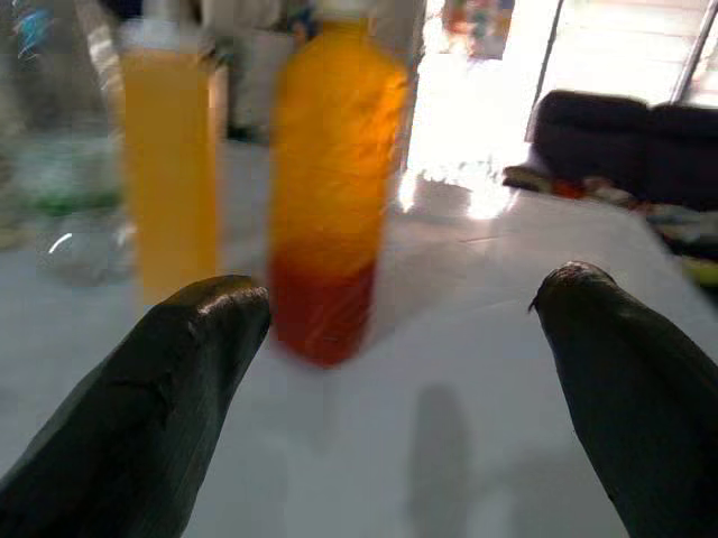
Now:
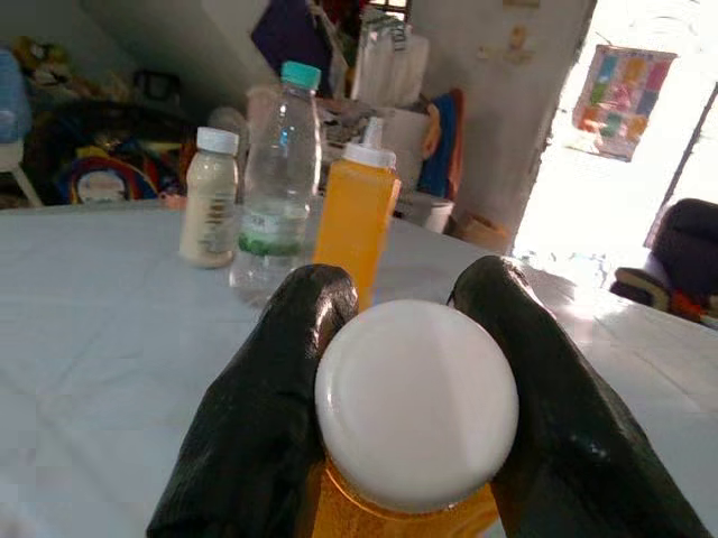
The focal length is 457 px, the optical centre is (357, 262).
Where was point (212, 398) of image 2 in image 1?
on the gripper
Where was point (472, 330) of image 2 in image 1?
moved
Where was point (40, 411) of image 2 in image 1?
out of view
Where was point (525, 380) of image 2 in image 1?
on the gripper
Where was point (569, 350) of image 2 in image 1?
on the gripper
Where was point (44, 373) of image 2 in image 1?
out of view
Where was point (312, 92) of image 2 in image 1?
out of view
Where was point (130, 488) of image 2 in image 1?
out of view
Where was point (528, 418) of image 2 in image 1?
on the gripper
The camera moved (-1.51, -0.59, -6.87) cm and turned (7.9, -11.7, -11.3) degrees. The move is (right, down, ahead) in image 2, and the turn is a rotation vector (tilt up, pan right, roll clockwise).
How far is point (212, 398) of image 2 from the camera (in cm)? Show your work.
In image 1: it moves with the camera, so can't triangulate
Depth: about 6.0 cm
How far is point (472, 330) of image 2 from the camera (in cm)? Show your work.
In image 1: it moved, so can't triangulate
Depth: about 6.8 cm
